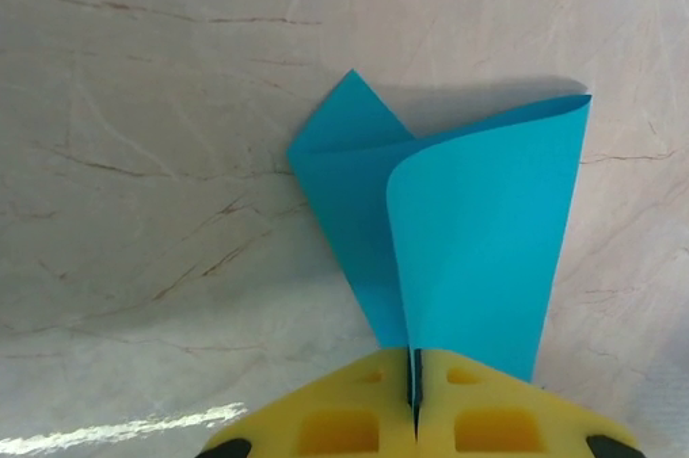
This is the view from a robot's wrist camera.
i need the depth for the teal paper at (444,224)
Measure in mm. 117 mm.
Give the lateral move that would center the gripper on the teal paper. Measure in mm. 6 mm right.
